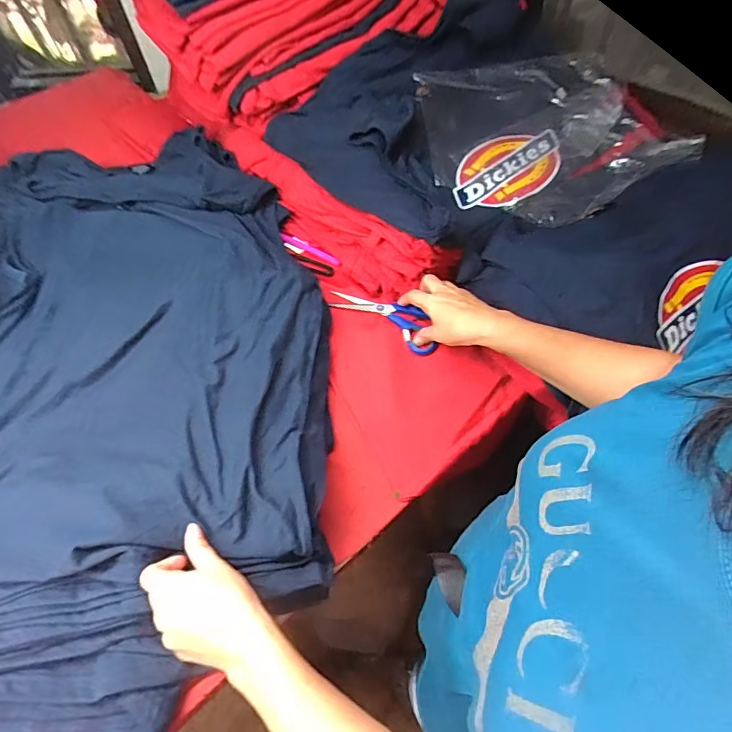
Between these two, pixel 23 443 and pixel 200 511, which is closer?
pixel 200 511

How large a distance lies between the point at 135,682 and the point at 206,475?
19.0 cm

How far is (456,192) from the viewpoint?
0.71m

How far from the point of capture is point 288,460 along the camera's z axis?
1.565 feet

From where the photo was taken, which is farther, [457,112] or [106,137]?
[106,137]

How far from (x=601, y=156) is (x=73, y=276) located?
0.83 metres

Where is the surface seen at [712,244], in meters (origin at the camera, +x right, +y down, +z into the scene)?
(0.481, -0.168, 0.625)

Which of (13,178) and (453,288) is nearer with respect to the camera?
(453,288)

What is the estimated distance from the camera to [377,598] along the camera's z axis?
3.617ft

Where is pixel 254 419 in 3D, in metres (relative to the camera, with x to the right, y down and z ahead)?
(-0.123, 0.060, 0.498)

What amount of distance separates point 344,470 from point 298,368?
13.6 cm

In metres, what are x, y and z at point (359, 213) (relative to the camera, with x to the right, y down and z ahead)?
(-0.009, -0.212, 0.626)

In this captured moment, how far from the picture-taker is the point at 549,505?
284 millimetres

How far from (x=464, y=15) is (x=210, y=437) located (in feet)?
2.39

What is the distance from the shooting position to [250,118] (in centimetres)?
71.3

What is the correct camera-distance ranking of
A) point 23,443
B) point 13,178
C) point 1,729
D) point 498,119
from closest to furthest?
point 1,729 < point 23,443 < point 13,178 < point 498,119

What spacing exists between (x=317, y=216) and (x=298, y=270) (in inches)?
5.43

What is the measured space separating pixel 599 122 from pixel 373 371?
1.933 ft

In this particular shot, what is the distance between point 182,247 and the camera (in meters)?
0.62

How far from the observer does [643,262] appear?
0.61m

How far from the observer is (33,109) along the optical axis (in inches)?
36.48

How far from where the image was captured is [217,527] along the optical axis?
44.3cm

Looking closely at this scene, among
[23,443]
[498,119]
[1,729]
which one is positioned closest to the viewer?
[1,729]
